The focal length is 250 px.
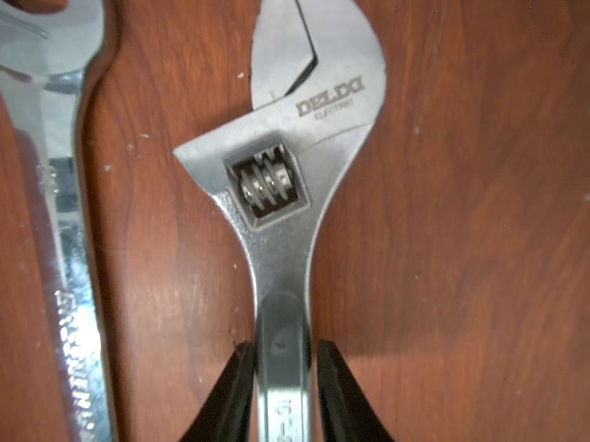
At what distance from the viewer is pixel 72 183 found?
8.0 centimetres

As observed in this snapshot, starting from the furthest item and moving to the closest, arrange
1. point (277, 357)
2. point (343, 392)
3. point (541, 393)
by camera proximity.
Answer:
point (541, 393) > point (277, 357) > point (343, 392)

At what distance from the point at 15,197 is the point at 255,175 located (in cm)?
8.4

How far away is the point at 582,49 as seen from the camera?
0.277 ft

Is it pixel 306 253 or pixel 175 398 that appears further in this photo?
pixel 175 398

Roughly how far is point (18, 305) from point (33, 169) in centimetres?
5.1

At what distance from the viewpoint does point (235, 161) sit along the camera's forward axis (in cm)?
7.5

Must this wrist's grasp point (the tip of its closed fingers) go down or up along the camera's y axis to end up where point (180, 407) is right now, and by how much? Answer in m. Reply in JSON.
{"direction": "down", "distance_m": 0.024}

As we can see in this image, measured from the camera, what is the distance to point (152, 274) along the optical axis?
0.092m

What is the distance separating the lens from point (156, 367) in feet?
0.330

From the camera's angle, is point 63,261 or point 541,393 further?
point 541,393

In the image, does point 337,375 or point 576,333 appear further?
point 576,333

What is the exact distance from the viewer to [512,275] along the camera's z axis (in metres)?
0.101

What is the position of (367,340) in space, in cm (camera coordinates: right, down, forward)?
(3.0, 4.6, 10.3)

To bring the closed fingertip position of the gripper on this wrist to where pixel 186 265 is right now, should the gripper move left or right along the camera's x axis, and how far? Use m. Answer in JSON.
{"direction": "left", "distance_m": 0.040}

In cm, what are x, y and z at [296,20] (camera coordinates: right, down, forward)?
(0.0, -5.1, 6.7)

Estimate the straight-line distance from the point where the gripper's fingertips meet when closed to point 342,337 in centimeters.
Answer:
2.2

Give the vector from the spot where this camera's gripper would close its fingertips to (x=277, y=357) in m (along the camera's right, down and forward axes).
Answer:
(-0.006, -0.003, -0.004)

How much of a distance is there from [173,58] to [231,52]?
0.018m

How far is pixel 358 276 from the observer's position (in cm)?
9.7

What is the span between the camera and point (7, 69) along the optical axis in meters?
0.071

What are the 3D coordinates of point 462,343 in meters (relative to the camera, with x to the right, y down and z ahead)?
(0.071, 0.048, 0.107)

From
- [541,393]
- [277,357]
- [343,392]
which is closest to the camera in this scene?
[343,392]

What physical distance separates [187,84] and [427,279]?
0.109 m

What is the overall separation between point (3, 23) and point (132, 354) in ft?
0.358

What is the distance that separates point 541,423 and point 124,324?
0.192m

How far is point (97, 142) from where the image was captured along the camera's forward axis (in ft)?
0.266
